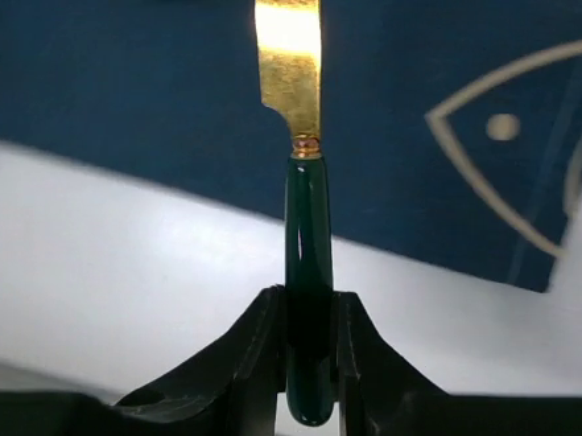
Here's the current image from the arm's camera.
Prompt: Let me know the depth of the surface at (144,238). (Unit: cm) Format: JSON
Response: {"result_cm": 28.8}

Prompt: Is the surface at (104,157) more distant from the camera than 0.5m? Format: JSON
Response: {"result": false}

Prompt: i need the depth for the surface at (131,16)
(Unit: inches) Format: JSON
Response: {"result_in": 9.9}

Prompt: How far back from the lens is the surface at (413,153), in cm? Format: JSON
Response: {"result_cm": 23.5}

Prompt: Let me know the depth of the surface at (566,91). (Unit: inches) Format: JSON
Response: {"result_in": 8.3}

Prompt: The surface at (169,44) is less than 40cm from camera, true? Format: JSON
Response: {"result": true}

